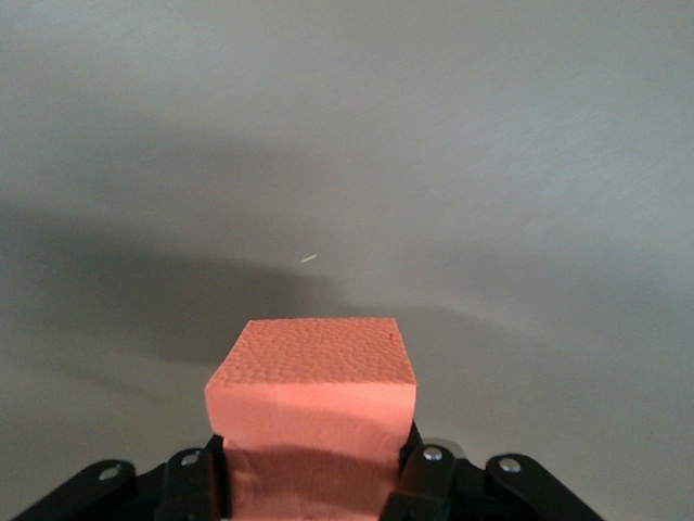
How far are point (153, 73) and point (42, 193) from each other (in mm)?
95

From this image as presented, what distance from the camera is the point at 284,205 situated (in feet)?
0.763

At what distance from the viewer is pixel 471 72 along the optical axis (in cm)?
21.5

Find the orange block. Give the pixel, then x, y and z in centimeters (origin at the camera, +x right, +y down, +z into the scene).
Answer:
[312,419], at (-1.0, 4.4, 11.6)

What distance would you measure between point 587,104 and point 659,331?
0.455 ft

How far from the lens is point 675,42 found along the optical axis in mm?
210

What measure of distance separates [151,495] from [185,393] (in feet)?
0.540

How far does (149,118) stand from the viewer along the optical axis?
0.223m

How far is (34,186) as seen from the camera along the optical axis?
234 millimetres

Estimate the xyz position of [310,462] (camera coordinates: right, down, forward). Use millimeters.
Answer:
(-11, 57, 119)

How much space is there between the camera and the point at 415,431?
0.129 m

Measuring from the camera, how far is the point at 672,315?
0.793 feet

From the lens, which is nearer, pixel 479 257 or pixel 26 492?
pixel 479 257

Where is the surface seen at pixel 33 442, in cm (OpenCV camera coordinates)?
(-20.6, 11.7, 27.1)

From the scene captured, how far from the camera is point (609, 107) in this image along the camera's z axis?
0.713 feet

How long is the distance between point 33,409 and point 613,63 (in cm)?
39.4

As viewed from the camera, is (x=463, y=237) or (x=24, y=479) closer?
(x=463, y=237)

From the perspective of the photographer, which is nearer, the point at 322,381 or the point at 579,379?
the point at 322,381
